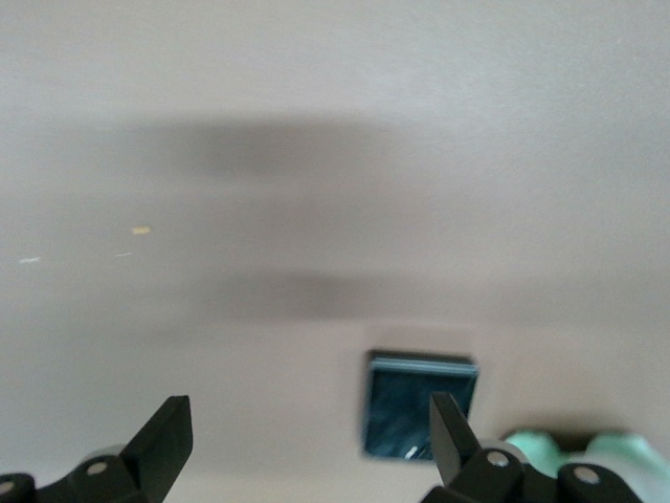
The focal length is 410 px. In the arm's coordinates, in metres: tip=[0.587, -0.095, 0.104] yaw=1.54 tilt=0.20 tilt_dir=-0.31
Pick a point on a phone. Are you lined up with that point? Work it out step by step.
Phone: at (419, 405)
Spot straight below the gripper: (328, 294)
Gap right in the picture ~ 0.062 m
Gap up in the picture ~ -0.080 m
Picture right, in the arm's axes = (cos(yaw), sin(yaw)) = (cos(1.54), sin(1.54)) = (0.031, 1.000)
Picture up, in the arm's axes = (-sin(yaw), cos(yaw)) = (-1.000, 0.031)
Move = gap right * picture right + gap up * picture up = 0.062 * (0.031, 1.000) + (-0.080) * (-1.000, 0.031) = (0.082, 0.060) m
Target = tip + move = (0.587, -0.095) + (0.082, 0.060) = (0.669, -0.035) m
Distance to move = sqrt(0.082**2 + 0.060**2) = 0.102 m
Lined up (within 0.02 m)? 0.102 >= 0.02, so no
